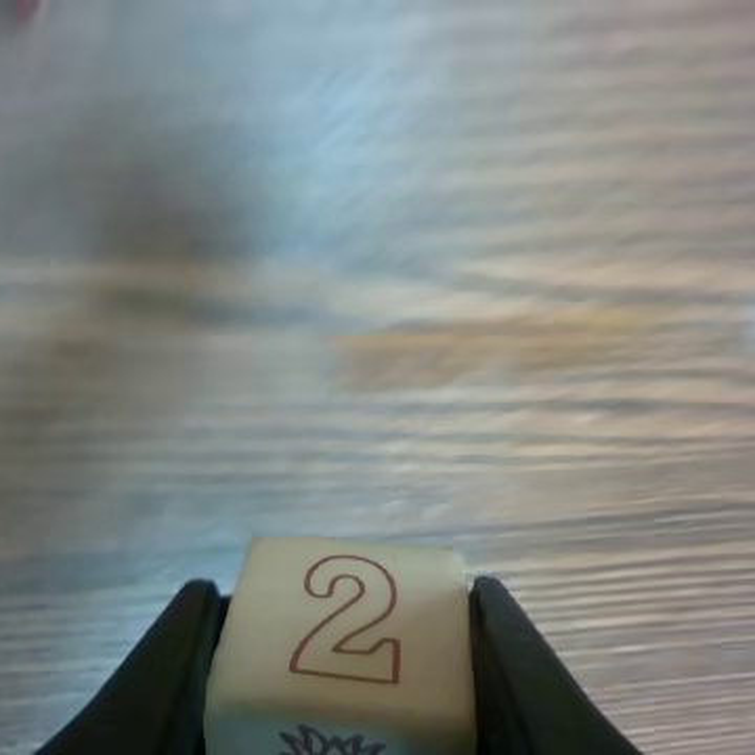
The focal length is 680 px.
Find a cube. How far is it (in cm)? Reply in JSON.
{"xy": [340, 680], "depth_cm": 7.2}
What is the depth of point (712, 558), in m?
0.205
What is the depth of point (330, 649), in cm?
7.5
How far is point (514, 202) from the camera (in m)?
0.172
